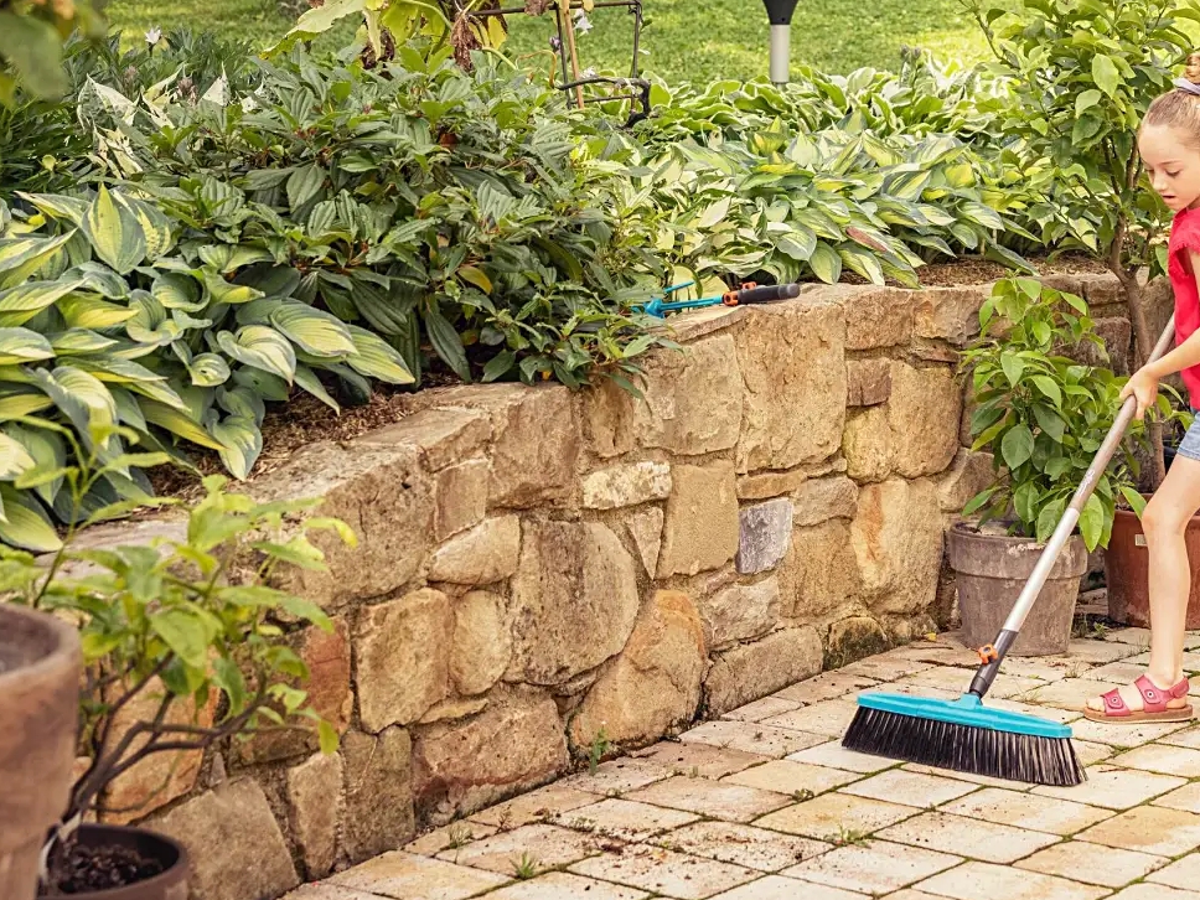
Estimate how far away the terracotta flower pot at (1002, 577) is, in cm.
521.1
